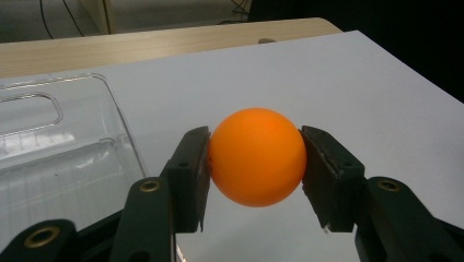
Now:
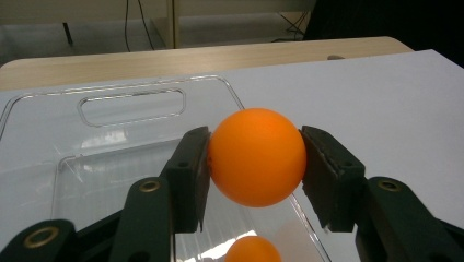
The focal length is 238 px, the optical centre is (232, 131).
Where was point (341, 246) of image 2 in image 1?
[261, 251]
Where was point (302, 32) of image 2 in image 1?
[248, 13]
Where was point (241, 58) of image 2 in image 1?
[162, 45]
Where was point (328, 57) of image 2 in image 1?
[259, 40]
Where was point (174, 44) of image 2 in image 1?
[109, 28]
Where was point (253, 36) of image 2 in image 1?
[198, 18]
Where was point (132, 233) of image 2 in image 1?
on the gripper
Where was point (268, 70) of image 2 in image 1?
[190, 58]
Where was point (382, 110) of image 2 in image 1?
[309, 95]
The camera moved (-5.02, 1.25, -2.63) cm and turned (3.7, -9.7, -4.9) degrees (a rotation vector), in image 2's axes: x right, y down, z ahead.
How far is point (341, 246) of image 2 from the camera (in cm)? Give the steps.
In image 1: (261, 251)
Lens distortion: small
With the camera's turn undone = (261, 251) rotated by (-3.7, 9.7, 4.9) degrees = (293, 279)
Shift in x = 293 - 341 = -48 px
Pixels from centre = 293 - 232 = 61 px
Depth = (focal length · move right - pixels from centre · move ahead) / shift = (238 · (-5.02) - 61 · (-2.63)) / (-48) = (-1194.76 - (-160.43)) / (-48) = -1034.33 / (-48) = 21.5 cm
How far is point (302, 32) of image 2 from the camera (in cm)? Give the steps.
In image 1: (248, 13)
Lens distortion: small
With the camera's turn undone = (248, 13) rotated by (-3.7, 9.7, 4.9) degrees = (298, 32)
Shift in x = 298 - 302 = -4 px, too small to triangulate
Depth by eye ≈ 215.5 cm
